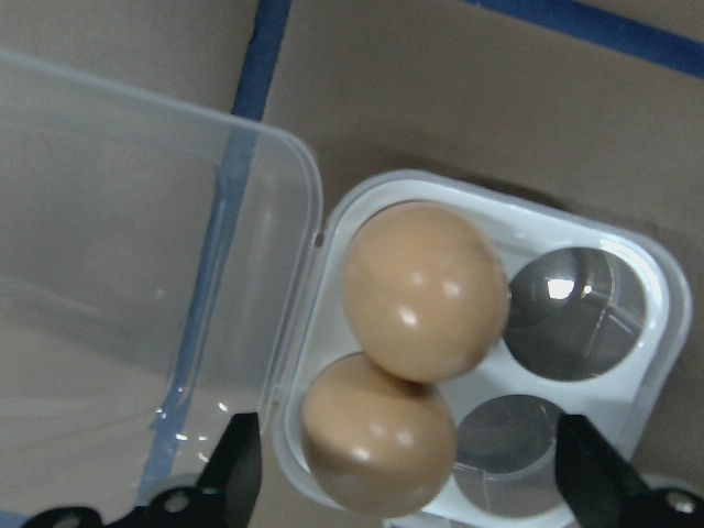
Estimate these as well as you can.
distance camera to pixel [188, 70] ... 167 mm
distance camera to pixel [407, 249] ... 118 mm
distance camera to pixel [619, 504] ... 104 mm
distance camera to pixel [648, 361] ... 148 mm
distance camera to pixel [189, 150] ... 172 mm
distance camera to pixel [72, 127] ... 171 mm
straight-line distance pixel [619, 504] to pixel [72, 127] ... 190 mm
